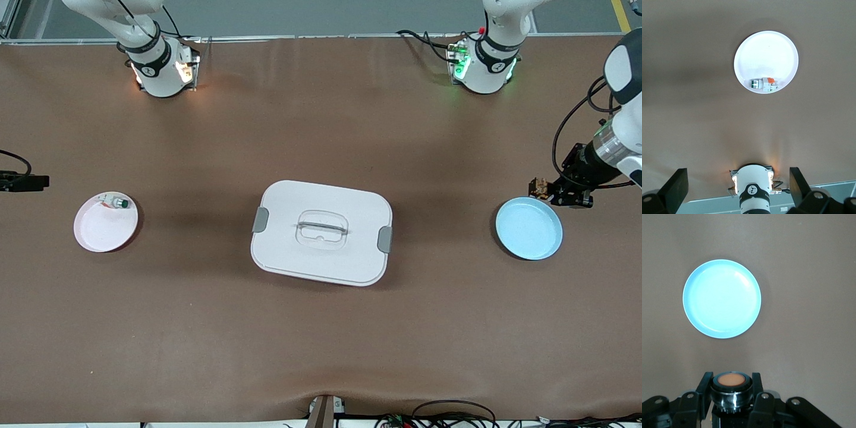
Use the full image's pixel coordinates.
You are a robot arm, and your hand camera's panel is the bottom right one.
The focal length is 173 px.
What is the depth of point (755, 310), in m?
0.422
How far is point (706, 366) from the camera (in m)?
0.454
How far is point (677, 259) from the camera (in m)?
0.414
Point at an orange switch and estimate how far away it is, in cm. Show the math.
Position in the image: (730, 379)
Endpoints: (717, 379), (745, 379)
Apparent span = 745 - 717 = 28 px
Real span ≈ 2.3 cm
Distance from the camera = focal length · real span / apparent span = 173 · 2.3 / 28 = 14.2 cm
